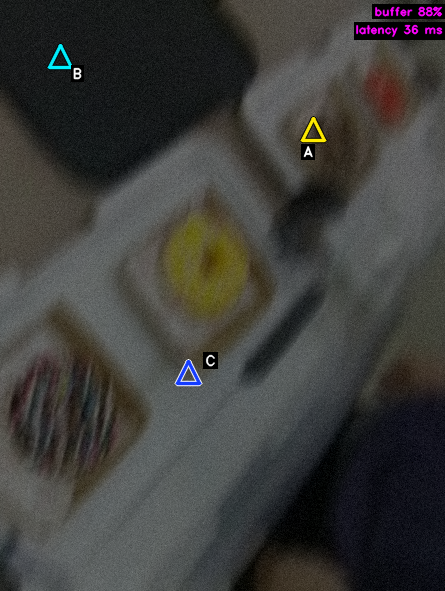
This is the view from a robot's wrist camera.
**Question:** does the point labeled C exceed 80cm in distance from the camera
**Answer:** Nope.

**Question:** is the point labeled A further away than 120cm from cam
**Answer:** Nope.

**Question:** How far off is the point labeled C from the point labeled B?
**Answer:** ~34.4cm.

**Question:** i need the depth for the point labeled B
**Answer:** ~56.9cm.

